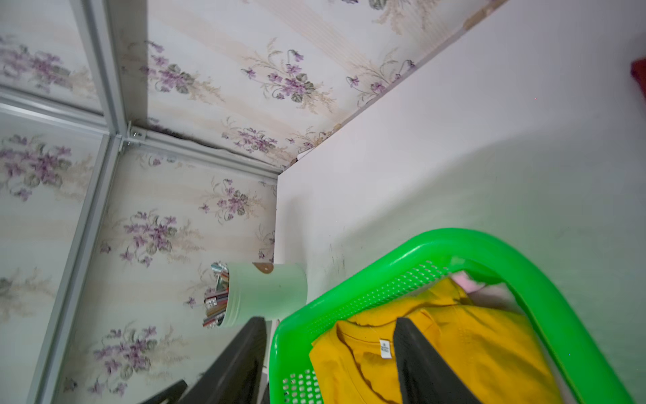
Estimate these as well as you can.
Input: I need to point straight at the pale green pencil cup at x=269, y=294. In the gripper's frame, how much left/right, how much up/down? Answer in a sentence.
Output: Aligning the claw with the pale green pencil cup at x=269, y=294 in the tool frame takes 10.5 cm left and 24.7 cm down.
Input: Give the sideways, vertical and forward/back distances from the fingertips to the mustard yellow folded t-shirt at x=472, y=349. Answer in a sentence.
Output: To land the fingertips on the mustard yellow folded t-shirt at x=472, y=349, translate the gripper 12.3 cm right, 10.1 cm down and 5.6 cm forward.
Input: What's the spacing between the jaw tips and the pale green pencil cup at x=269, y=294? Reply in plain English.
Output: Straight-line range from the fingertips to the pale green pencil cup at x=269, y=294: 36.2 cm.
